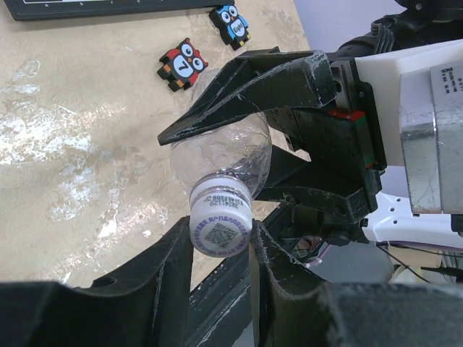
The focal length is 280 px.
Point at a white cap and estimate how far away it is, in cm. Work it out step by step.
Location: (221, 218)
Opposite edges: (221, 176), (221, 256)
Span in the image = 256 - 176 = 80 px
Real span ≈ 3.9 cm
Depth = focal length × real span / span in the image = 280 × 3.9 / 80 = 13.7 cm
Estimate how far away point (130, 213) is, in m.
0.345
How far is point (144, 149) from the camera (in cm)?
36.3
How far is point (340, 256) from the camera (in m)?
0.639
